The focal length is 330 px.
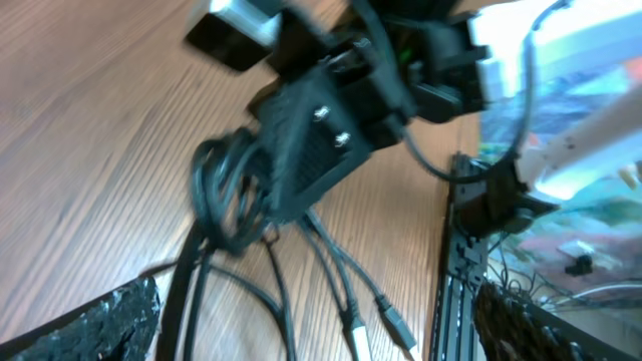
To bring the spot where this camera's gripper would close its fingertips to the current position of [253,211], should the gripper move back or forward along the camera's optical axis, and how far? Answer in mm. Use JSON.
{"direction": "forward", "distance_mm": 73}

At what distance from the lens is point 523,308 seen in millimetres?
76

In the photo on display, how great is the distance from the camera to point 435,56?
9.43 inches

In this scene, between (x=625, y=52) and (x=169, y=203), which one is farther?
(x=169, y=203)

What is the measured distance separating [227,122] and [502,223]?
0.419 metres

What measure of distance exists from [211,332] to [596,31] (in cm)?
44.3

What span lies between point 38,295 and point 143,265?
0.095 m

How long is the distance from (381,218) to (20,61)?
1.794ft

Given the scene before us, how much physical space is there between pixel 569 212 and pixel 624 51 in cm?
131.4

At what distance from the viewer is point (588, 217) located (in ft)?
4.160

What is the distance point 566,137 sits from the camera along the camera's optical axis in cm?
36.1

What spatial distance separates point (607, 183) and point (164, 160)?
4.527ft

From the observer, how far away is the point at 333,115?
0.192 m

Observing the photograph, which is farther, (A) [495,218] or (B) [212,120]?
(B) [212,120]

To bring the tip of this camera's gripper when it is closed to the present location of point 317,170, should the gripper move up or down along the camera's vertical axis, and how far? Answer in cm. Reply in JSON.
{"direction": "up", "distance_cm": 3.9}

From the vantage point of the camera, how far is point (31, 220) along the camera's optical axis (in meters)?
0.353

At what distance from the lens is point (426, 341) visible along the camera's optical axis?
0.440 metres

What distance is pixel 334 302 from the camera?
42.3cm

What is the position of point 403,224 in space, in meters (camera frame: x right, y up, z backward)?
(0.130, -0.069, -0.519)

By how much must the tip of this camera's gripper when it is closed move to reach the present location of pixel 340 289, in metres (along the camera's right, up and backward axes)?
(0.025, -0.110, -0.338)

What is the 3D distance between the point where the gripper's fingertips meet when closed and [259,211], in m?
0.083

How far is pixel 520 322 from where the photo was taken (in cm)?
7.5

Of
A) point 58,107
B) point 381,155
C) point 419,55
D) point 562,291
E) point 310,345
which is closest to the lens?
point 419,55

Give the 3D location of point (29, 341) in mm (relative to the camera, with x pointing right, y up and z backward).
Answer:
(-52, -29, -58)

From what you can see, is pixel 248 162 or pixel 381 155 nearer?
pixel 248 162

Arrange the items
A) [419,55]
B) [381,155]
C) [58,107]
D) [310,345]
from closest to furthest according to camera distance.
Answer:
[419,55]
[310,345]
[58,107]
[381,155]

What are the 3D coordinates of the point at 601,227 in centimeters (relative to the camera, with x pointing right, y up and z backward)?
(110.4, -18.3, -127.7)
